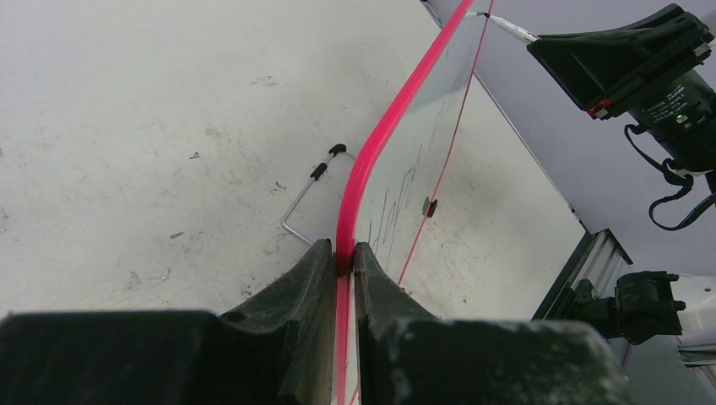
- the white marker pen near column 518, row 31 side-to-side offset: 16.3cm right.
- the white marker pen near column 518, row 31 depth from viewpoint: 36.0cm.
